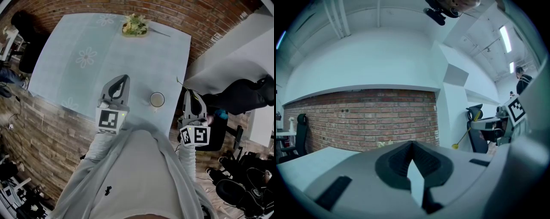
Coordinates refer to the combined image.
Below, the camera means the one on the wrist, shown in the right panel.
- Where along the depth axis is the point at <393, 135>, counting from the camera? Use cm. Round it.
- About 61 cm.
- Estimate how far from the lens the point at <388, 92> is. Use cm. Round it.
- About 68 cm.
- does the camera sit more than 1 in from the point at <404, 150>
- Yes.
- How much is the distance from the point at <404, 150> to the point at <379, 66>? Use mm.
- About 780 mm.
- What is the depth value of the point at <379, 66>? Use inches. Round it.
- About 22 in.
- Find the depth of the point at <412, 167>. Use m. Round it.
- About 0.37 m.
